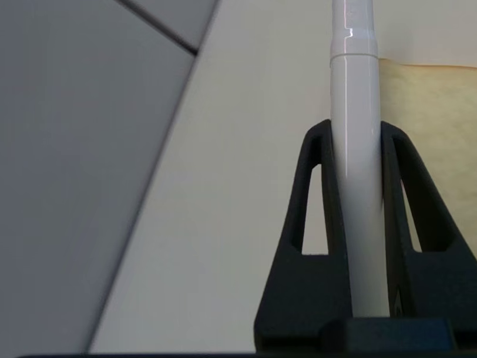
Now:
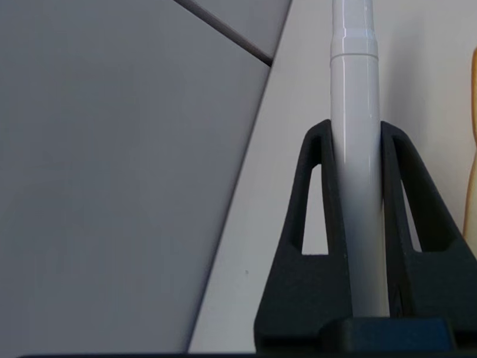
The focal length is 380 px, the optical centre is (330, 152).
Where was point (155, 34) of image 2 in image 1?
[78, 20]
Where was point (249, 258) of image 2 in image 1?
[165, 237]
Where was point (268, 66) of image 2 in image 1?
[192, 56]
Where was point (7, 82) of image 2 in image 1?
out of view
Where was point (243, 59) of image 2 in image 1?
[168, 49]
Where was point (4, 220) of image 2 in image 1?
out of view
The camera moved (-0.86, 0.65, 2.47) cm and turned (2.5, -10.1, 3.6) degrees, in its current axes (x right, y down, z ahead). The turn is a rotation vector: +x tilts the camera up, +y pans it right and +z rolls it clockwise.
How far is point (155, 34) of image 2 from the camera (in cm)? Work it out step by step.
In image 1: (78, 20)
Lens distortion: small
Without the rotation = (78, 20) rotated by (-2.5, 10.1, -3.6) degrees = (161, 62)
Disparity in y = 62 - 34 = 28 px
Pixels from centre = 62 - 152 = -90 px
Depth = (focal length * move down - pixels from centre * move ahead) / disparity = (380 * 0.65 - (-90) * 2.47) / 28 = (247 - (-222.3)) / 28 = 469.3 / 28 = 16.8 cm
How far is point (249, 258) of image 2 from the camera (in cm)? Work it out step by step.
In image 1: (165, 237)
Lens distortion: small
Without the rotation = (165, 237) rotated by (-2.5, 10.1, -3.6) degrees = (244, 257)
Disparity in x = 244 - 249 = -5 px, too small to triangulate
Depth: about 20.2 cm
